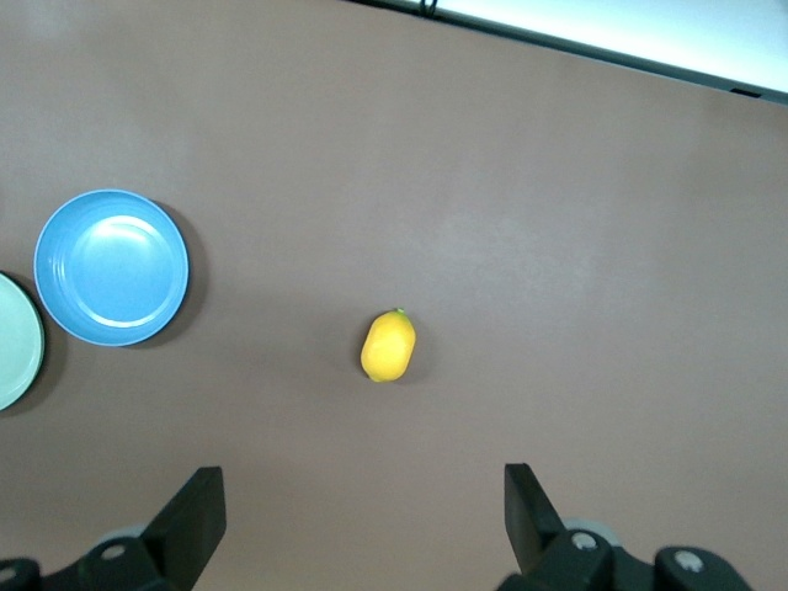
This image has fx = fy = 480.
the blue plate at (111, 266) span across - 20 cm.
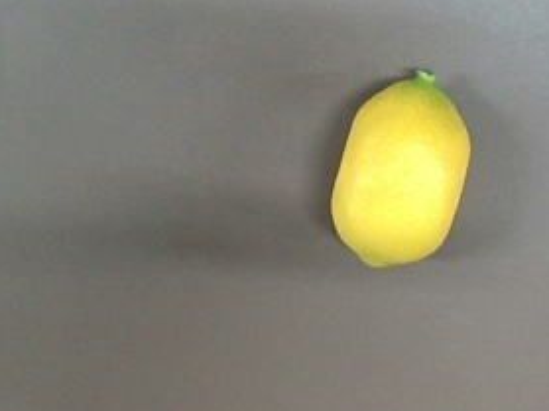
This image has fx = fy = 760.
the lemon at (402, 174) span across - 6 cm.
